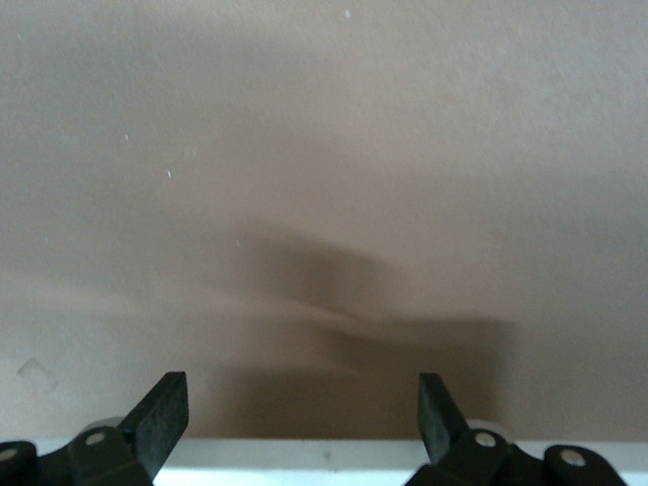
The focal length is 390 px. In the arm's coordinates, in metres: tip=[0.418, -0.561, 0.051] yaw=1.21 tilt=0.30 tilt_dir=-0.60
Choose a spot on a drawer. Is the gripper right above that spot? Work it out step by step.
Drawer: pixel (304, 461)
Going straight down, the gripper lands at: (316, 319)
Gap right in the picture ≈ 0.001 m
Gap up in the picture ≈ -0.024 m
Picture right, in the arm's axes = (cos(yaw), sin(yaw)) = (cos(1.21), sin(1.21)) = (0.353, 0.936)
Picture up, in the arm's axes = (-sin(yaw), cos(yaw)) = (-0.936, 0.353)
Move = gap right × picture right + gap up × picture up = 0.001 × (0.353, 0.936) + (-0.024) × (-0.936, 0.353) = (0.023, -0.008) m
New position = tip + move = (0.418, -0.561) + (0.023, -0.008) = (0.441, -0.569) m
Distance to move = √(0.023² + (-0.008)²) = 0.024 m
Lined up (within 0.02 m)? 0.024 ≥ 0.02, so no
